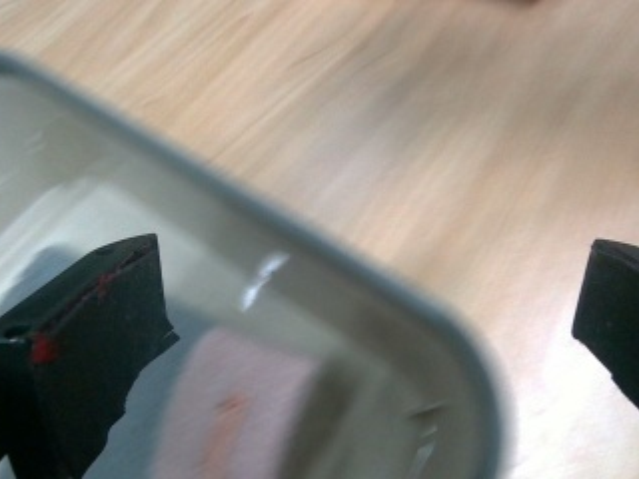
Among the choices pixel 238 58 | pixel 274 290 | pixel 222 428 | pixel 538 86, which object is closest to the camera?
pixel 222 428

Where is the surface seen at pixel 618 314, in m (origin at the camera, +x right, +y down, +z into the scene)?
(0.055, 0.014, 0.078)

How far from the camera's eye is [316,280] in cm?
17.3

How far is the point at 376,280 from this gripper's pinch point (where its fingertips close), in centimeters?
2.9

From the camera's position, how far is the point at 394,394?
0.20 m

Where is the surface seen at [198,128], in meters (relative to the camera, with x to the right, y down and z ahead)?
(-0.076, -0.070, 0.276)

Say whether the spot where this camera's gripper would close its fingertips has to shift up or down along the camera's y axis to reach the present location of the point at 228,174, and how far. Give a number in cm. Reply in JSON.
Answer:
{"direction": "up", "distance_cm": 4.6}

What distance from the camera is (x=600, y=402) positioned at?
0.20 meters

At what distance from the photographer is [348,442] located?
193 millimetres

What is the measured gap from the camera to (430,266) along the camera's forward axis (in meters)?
0.23

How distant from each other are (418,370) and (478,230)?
84 millimetres

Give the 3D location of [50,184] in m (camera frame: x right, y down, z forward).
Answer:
(-0.157, -0.032, 0.256)

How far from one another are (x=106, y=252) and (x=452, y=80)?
257mm

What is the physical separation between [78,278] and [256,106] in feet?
0.75

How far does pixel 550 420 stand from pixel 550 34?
248mm

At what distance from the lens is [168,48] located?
0.31 metres

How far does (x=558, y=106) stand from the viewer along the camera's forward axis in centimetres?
26.5

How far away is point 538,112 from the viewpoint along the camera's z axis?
0.868ft

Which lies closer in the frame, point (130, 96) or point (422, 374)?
point (422, 374)

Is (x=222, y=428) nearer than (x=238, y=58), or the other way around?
(x=222, y=428)

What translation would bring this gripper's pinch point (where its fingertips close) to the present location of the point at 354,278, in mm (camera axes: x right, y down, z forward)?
(0, 6, 34)

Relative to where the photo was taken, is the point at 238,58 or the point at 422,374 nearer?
the point at 422,374

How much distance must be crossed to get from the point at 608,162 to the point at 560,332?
11.0cm

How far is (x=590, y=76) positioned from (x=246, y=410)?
0.939 ft

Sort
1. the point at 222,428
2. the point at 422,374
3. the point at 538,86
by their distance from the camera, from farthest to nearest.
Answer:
the point at 538,86 > the point at 422,374 > the point at 222,428

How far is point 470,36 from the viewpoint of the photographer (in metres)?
0.29

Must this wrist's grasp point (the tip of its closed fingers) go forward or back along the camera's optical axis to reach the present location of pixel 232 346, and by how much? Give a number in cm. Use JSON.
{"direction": "forward", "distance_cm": 5.2}
